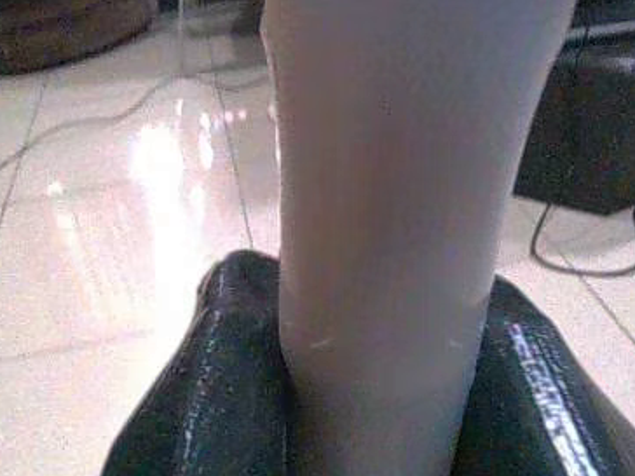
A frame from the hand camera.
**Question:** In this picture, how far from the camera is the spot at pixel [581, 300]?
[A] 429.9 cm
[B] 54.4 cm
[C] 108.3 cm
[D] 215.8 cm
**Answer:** C

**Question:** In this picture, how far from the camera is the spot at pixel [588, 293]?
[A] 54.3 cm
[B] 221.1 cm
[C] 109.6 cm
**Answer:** C

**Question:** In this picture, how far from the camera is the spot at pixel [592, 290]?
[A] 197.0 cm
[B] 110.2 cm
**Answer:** B

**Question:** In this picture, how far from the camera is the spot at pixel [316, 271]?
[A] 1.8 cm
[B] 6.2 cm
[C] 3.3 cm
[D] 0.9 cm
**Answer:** B

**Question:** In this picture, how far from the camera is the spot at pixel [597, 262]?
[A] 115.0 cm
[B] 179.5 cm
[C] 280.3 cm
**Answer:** A

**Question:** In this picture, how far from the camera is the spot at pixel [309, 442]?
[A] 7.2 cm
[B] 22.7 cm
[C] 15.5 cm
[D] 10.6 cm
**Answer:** A

